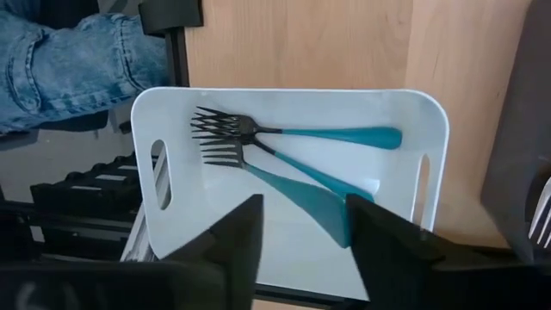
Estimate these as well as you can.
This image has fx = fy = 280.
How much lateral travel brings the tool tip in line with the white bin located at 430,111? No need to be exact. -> Right: 7 cm
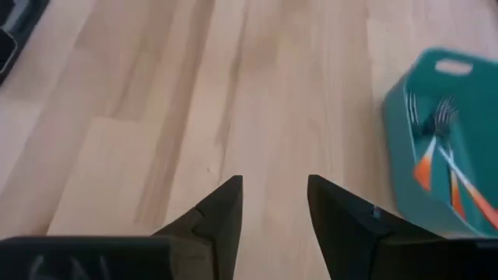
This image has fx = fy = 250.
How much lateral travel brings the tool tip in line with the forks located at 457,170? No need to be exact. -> Right: 24 cm
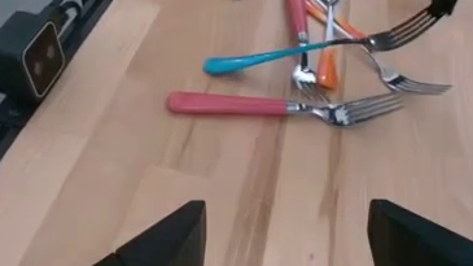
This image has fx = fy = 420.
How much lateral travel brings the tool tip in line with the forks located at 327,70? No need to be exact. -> Right: 6 cm
